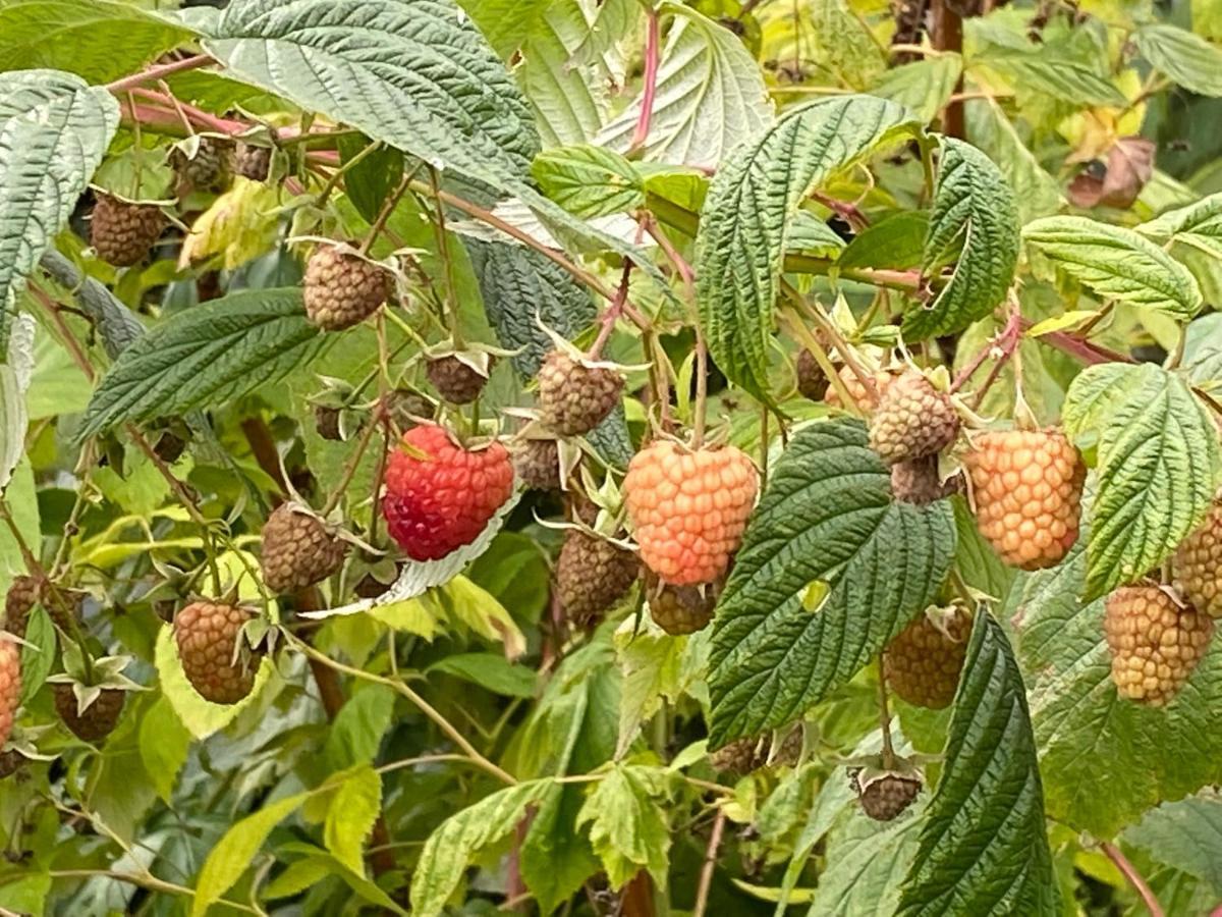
Please compute the straight-line distance between pixel [59, 638] and the light green leaf located at [836, 552]. 18.3 centimeters
Camera distance of the light green leaf located at [836, 552]? 43.0 centimeters
Tell me the depth offset from pixel [450, 97] to pixel [59, 638]. 12.2 centimeters
From where this photo was taken, how far away is pixel [449, 416]? 47.7 centimeters
Estimate the distance between the camera and pixel [1188, 400]. 42.1 centimeters
How much is the distance from pixel [1188, 400] to pixel [450, 97]? 12.8 centimeters
